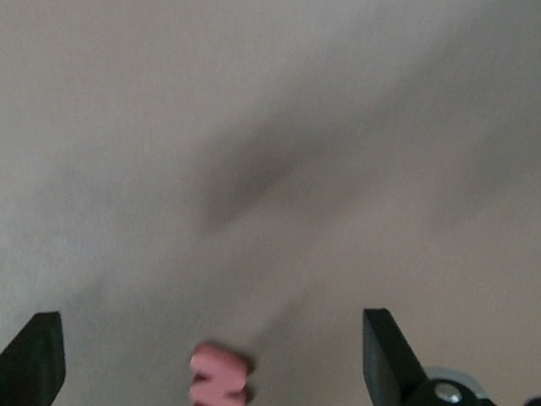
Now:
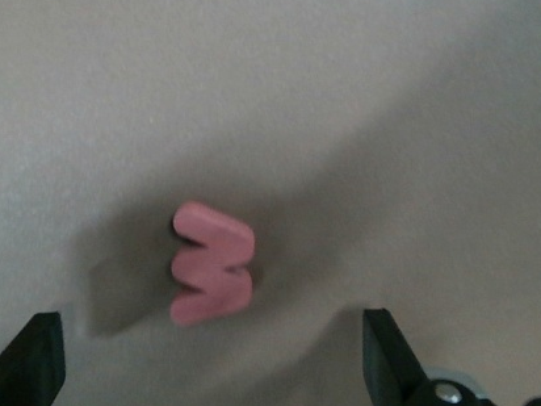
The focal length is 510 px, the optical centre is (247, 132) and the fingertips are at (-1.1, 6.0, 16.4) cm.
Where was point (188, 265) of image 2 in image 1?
[200, 392]
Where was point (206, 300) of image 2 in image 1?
out of view
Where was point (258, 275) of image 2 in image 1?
[251, 394]
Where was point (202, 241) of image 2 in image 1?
[210, 376]
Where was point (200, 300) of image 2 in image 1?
out of view
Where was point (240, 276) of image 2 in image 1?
[237, 398]
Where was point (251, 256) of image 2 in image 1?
[244, 384]
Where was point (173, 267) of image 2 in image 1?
[190, 394]
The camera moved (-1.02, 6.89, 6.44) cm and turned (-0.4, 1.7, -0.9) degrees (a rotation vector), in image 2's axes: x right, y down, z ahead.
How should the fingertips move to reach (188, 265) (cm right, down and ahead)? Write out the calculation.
Same point in image 1: (200, 392)
Lens distortion: small
Without the rotation = (200, 392) rotated by (0.4, -1.7, 0.9) degrees = (181, 387)
Disparity in y = 387 - 265 = 122 px
Pixels from centre = 387 - 132 = 255 px
Depth = (focal length · move down - pixels from centre · move ahead) / disparity = (510 · 6.89 - 255 · 6.44) / 122 = (3513.9 - 1642.2) / 122 = 1871.7 / 122 = 15.3 cm
Right of the camera = (x - centre x) · depth / focal length = (188 - 247) · 15.3 / 510 = -1.8 cm
Down from the camera = (y - centre y) · depth / focal length = (265 - 132) · 15.3 / 510 = 4.0 cm
From the fingertips = (right, down, depth) - fingertips = (-1.8, 4.0, 15.3) - (-1.1, 6.0, 16.4) = (-0.7, -2.0, -1.1) cm
Between the fingers? no
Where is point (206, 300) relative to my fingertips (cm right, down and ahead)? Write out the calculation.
Same point in image 1: out of view, so can't triangulate
Estimated depth ≈ 15.1 cm
Right of the camera = (x - centre x) · depth / focal length = (206 - 247) · 15.1 / 510 = -1.2 cm
Down from the camera = (y - centre y) · depth / focal length = (300 - 132) · 15.1 / 510 = 5.0 cm
From the fingertips = (right, down, depth) - fingertips = (-1.2, 5.0, 15.1) - (-1.1, 6.0, 16.4) = (-0.1, -1.0, -1.3) cm
Between the fingers? maybe
